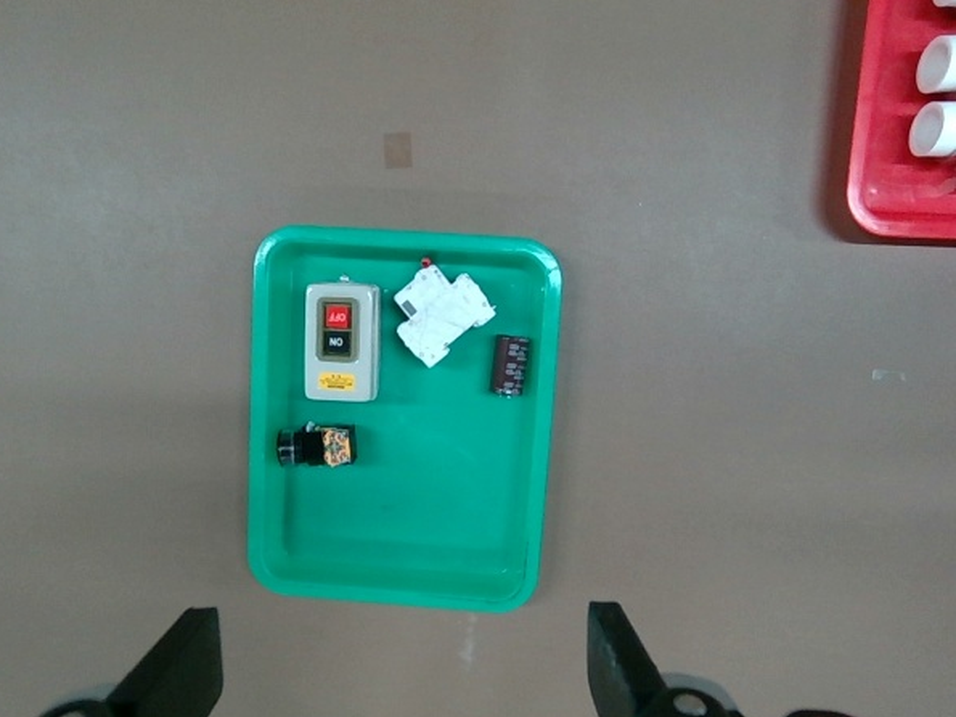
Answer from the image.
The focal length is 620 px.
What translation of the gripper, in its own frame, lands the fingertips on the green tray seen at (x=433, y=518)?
0.3 cm left, then 10.2 cm down, then 41.0 cm forward
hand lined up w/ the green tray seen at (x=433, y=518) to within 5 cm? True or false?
False
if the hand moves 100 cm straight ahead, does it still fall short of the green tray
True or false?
False
